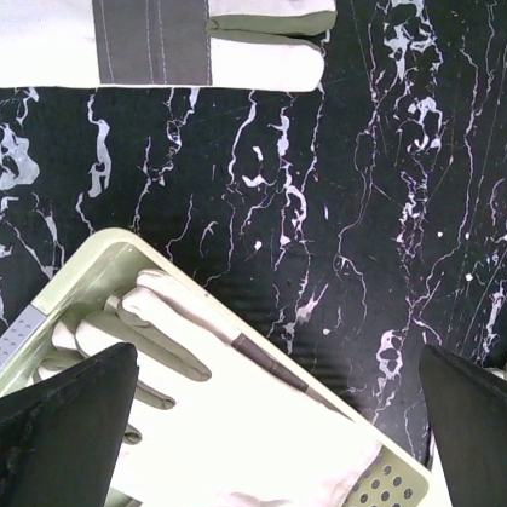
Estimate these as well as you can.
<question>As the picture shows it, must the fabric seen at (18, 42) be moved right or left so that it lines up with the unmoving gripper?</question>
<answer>right</answer>
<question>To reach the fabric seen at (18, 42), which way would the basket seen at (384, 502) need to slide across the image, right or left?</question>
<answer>left</answer>
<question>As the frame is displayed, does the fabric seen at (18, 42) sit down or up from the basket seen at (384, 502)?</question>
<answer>up</answer>
